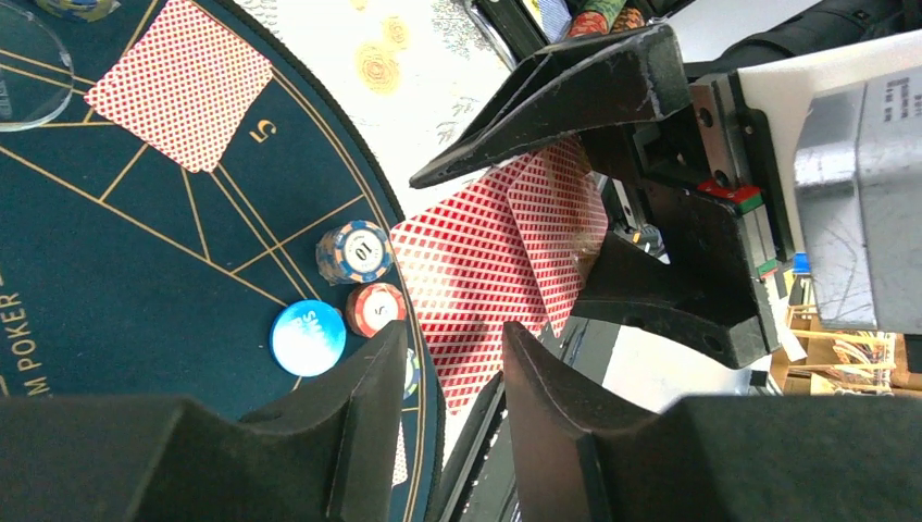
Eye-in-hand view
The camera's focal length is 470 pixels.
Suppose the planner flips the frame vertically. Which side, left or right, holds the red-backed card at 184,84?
Left
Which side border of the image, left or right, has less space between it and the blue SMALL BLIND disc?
Left
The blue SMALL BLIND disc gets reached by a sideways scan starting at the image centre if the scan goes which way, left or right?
Left
